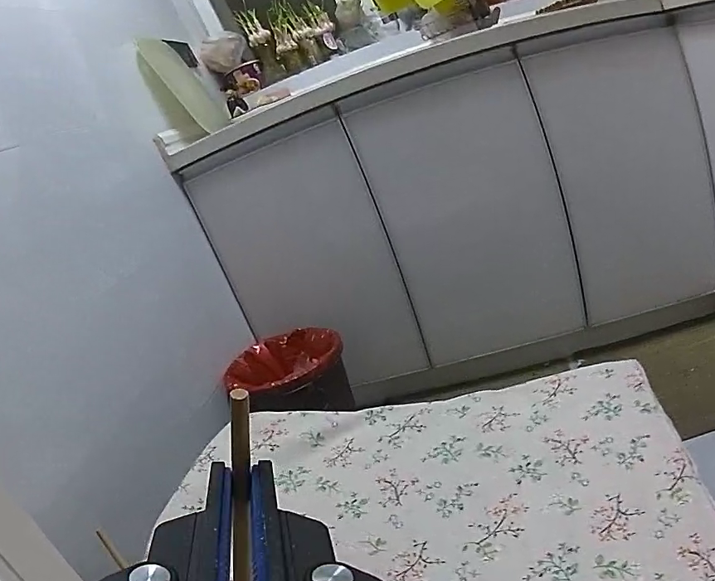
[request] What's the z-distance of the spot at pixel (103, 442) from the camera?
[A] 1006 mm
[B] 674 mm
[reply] B
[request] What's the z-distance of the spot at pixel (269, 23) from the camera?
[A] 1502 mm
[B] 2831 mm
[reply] A
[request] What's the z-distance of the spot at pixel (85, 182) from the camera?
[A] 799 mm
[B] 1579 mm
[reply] A
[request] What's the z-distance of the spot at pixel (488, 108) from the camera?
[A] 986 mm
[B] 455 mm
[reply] A
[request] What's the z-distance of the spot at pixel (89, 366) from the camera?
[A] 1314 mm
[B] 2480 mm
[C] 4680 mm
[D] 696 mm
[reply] D
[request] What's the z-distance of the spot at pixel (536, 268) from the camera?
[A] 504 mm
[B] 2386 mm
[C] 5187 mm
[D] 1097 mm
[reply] D
